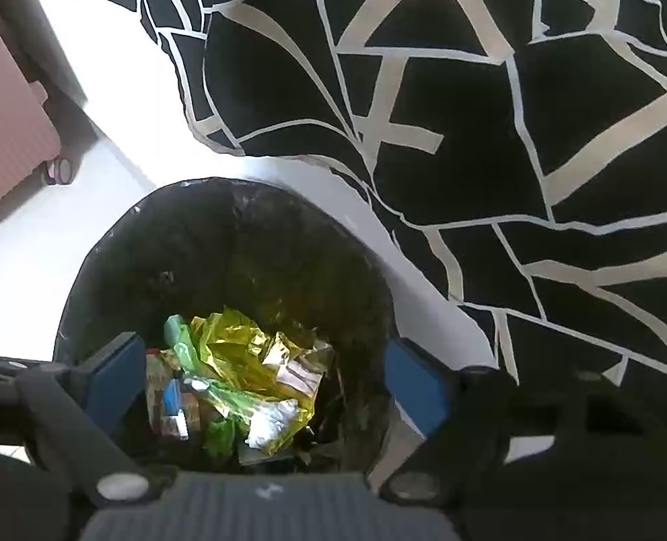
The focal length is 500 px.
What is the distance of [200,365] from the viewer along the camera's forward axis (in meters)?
0.482

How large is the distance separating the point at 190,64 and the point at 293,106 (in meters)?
0.075

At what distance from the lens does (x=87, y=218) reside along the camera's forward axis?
0.852 meters

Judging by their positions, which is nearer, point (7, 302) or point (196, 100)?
point (196, 100)

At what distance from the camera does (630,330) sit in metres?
0.172

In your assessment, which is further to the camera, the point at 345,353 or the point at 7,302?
the point at 7,302

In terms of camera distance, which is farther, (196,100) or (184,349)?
(184,349)

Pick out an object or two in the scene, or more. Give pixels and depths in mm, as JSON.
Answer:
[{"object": "black-and-white quilt", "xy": [479, 63], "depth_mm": 155}]

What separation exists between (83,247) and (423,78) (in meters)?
0.823

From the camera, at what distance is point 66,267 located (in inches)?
32.15

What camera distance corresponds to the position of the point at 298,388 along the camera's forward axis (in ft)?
1.685

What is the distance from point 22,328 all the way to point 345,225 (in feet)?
2.234

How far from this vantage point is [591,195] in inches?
5.89

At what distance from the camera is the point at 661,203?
0.455ft

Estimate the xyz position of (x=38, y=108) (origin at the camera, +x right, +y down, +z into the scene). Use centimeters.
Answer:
(-50.4, -27.3, 72.3)

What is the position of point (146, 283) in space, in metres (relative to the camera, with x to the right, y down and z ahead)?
(-0.184, 0.015, 0.474)

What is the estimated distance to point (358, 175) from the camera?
0.257 meters

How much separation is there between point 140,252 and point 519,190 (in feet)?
1.218
